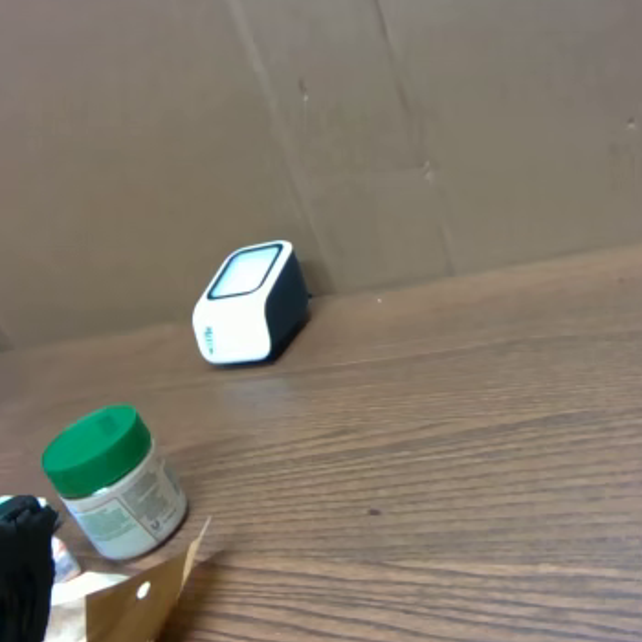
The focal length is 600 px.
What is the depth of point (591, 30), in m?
0.502
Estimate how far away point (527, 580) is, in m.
0.288
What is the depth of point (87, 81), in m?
0.691
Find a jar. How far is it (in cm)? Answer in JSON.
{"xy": [107, 470], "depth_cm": 36.7}
